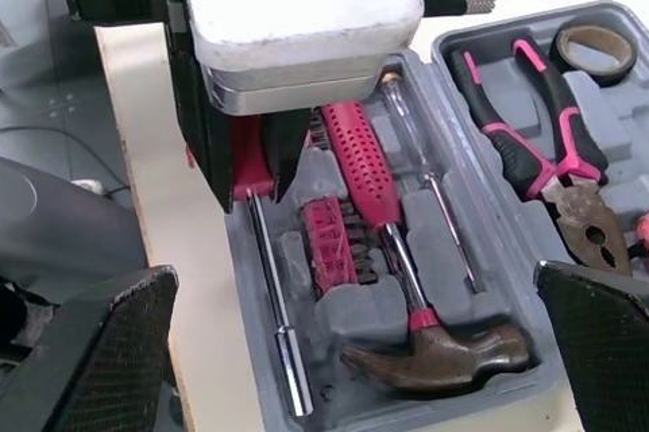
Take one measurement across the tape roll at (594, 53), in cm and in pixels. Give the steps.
Actual span ~ 4.3 cm
Opposite edges: (555, 38), (632, 68)
Span in pixels = sqrt((632 - 555)**2 + (68 - 38)**2) = 83 px
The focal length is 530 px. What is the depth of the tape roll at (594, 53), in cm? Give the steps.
Distance = focal length * actual span / span in pixels = 530 * 4.3 / 83 = 27.5 cm
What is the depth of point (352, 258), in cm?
23.9
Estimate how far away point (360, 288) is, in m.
0.228
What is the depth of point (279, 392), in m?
0.215
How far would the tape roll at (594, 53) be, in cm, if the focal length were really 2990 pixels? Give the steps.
Distance = focal length * actual span / span in pixels = 2990 * 4.3 / 83 = 154.9 cm
